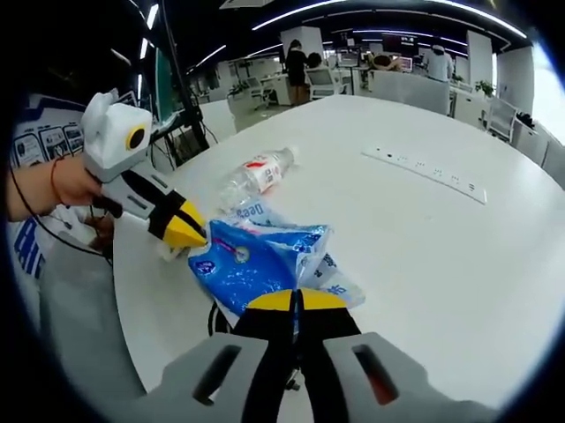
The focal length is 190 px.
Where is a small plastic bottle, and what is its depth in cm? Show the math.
Pixel: (261, 172)
Opposite edges: (249, 161), (266, 190)
Apparent span = sqrt((266 - 249)^2 + (190 - 161)^2) = 34 px
True span: about 5.6 cm
Distance from the camera = focal length * true span / apparent span = 190 * 5.6 / 34 = 31.3 cm
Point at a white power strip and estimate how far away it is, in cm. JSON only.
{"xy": [425, 169], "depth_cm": 29.8}
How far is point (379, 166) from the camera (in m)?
0.33
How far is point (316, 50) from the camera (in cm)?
355.9
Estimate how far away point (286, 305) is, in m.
0.09
